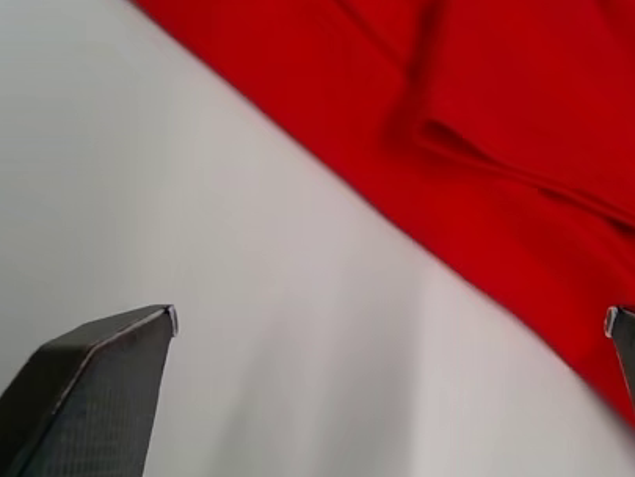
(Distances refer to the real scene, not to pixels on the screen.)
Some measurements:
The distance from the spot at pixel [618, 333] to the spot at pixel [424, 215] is 8.4 cm.
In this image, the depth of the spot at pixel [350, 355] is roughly 15.1 cm.
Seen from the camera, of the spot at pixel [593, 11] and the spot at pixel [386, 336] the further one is the spot at pixel [593, 11].
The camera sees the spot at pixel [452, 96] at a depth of 18.0 cm.
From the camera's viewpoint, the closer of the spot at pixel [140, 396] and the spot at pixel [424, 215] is the spot at pixel [140, 396].
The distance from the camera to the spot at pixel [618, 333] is 9.5 cm.
